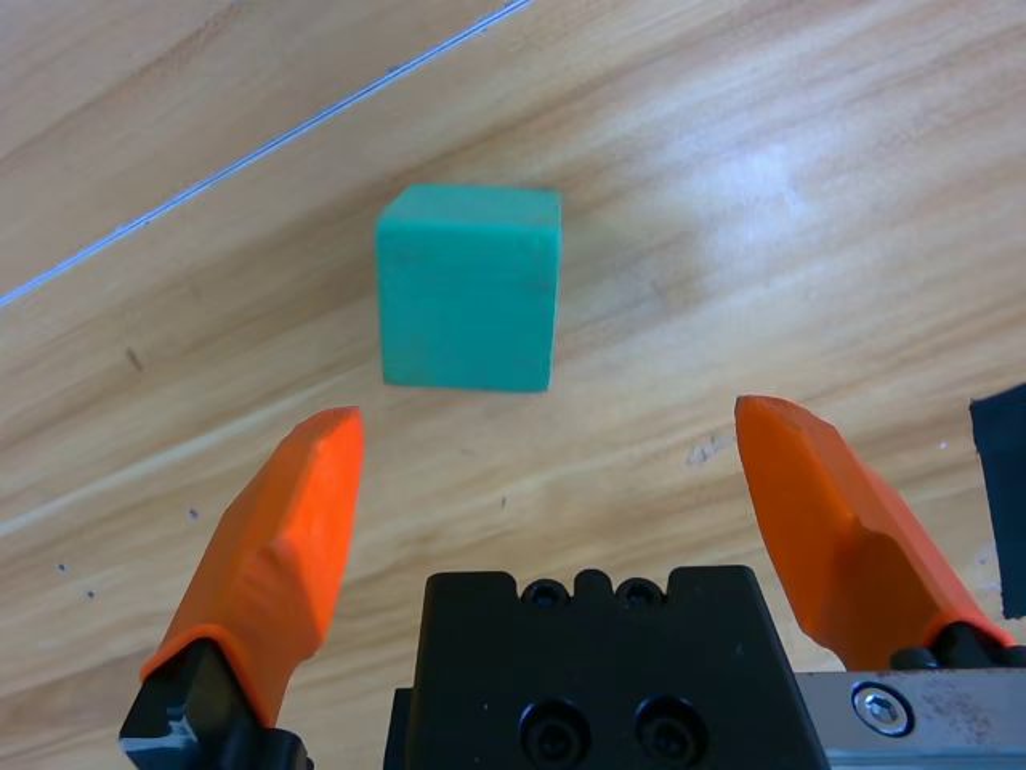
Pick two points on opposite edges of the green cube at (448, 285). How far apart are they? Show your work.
True size ≈ 4.0 cm
Edge pixels: (377, 282), (556, 292)
Size in the image = √((556 − 377)² + (292 − 282)²) = 179 px
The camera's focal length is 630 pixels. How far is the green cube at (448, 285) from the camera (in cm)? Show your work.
Depth = focal length × true size ÷ size in the image = 630 × 4.0 ÷ 179 = 14.1 cm
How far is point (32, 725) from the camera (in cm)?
30.4
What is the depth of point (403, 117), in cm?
16.1
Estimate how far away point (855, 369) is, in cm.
18.8
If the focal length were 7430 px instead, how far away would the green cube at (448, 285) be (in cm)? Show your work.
Depth = focal length × true size ÷ size in the image = 7430 × 4.0 ÷ 179 = 166.0 cm
